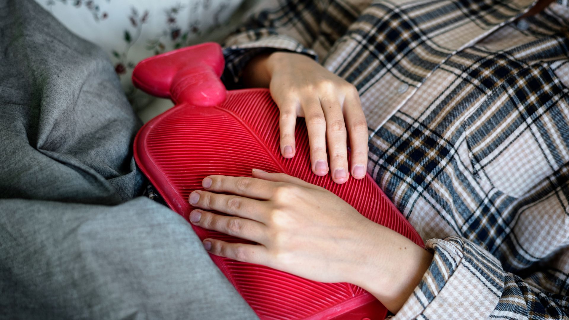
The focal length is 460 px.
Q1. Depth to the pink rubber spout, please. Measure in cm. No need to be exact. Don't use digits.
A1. thirty-nine centimetres

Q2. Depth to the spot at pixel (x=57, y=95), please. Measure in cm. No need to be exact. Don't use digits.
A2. thirty-three centimetres

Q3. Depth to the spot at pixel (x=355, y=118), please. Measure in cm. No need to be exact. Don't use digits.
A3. thirty-eight centimetres

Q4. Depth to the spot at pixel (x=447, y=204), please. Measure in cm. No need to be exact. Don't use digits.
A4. thirty-seven centimetres

